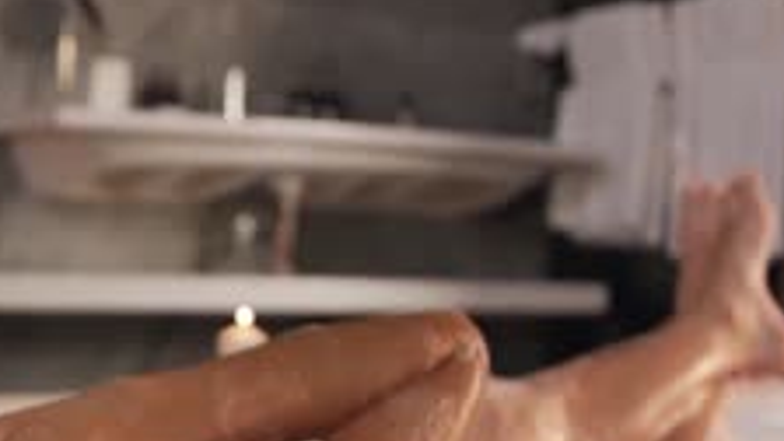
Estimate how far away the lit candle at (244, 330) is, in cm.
234.4
